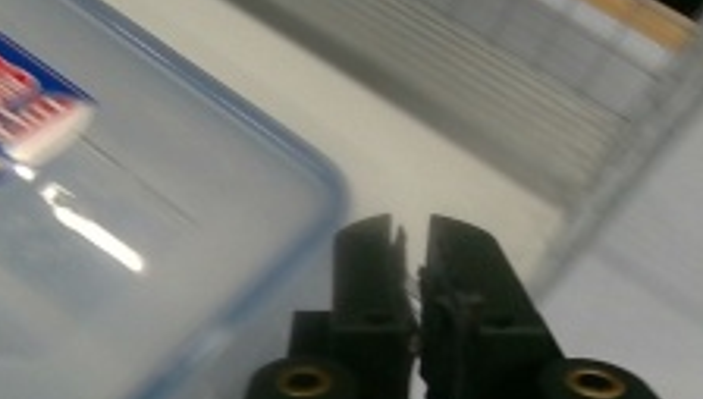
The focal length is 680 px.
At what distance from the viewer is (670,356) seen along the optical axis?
27.3cm

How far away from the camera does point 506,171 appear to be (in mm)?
299

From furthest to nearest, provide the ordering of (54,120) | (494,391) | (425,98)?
(425,98) > (54,120) > (494,391)

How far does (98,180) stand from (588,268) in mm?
207

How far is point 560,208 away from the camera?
0.292 metres

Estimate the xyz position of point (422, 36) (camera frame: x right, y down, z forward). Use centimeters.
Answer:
(3.5, -8.1, 34.9)

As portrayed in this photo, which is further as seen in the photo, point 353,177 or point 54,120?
point 353,177

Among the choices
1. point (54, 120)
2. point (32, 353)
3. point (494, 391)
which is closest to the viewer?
point (494, 391)

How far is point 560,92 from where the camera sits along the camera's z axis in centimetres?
34.5

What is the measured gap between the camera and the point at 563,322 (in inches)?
10.64

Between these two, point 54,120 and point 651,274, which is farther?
point 651,274

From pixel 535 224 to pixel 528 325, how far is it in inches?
8.33

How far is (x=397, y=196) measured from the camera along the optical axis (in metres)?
0.274

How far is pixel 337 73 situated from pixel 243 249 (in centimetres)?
15.6

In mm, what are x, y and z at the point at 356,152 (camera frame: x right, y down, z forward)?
(2, -19, 284)

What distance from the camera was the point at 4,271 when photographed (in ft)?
0.496

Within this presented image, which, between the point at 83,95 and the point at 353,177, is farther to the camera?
the point at 353,177

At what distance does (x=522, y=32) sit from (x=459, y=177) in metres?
0.139

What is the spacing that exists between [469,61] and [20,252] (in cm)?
24.5

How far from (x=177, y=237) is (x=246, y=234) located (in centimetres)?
1.8

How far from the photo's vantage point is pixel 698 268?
31.0 centimetres

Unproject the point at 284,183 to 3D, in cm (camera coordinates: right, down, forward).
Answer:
(-1.9, -0.4, 19.3)

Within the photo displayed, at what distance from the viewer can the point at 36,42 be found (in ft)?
0.659
